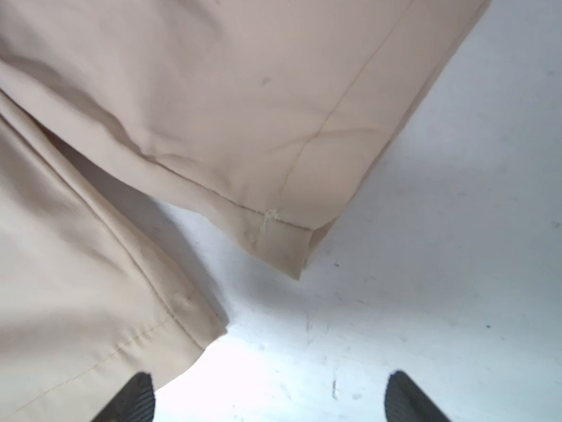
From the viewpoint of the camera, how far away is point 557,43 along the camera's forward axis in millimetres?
144

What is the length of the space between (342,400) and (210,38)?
0.522 ft

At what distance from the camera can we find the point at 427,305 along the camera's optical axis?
0.488 feet

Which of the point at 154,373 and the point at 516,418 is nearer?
the point at 154,373

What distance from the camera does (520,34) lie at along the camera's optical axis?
5.60 inches

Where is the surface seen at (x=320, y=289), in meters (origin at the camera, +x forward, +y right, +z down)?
(0.143, 0.017, 0.033)

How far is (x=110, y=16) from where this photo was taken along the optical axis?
0.12 metres

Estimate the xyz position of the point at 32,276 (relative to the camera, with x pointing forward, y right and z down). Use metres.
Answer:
(0.123, -0.098, 0.024)

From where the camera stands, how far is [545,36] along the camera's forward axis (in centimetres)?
14.3

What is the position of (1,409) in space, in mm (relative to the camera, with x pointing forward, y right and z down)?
(131, -117, 78)

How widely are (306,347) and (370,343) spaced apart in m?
0.03

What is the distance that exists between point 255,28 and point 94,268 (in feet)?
0.37

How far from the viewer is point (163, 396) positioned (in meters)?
0.14

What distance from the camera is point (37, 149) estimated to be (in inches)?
4.74

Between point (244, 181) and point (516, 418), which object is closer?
point (244, 181)

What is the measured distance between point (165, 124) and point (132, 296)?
6.8 centimetres

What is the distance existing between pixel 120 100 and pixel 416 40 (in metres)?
0.13

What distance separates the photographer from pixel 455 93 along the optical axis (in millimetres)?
141

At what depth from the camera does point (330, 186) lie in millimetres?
139

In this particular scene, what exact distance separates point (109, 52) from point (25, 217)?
68mm

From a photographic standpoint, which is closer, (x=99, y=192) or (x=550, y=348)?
(x=99, y=192)
